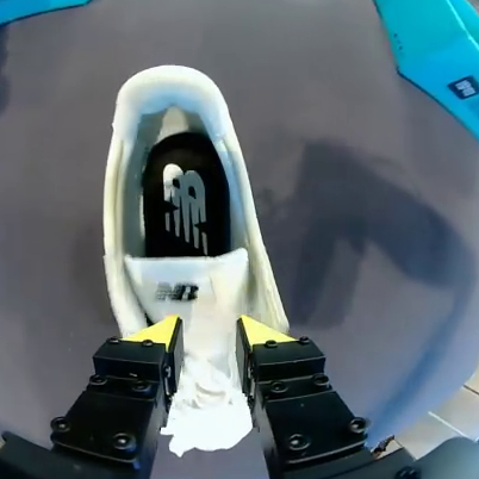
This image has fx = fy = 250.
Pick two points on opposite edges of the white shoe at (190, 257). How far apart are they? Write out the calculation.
Real size ≈ 7.6 cm
Opposite edges: (107, 280), (261, 238)
Size in the image = √((261 − 107)² + (280 − 238)²) = 160 px
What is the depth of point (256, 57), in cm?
20.3
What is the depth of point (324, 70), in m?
0.213
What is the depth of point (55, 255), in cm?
18.8
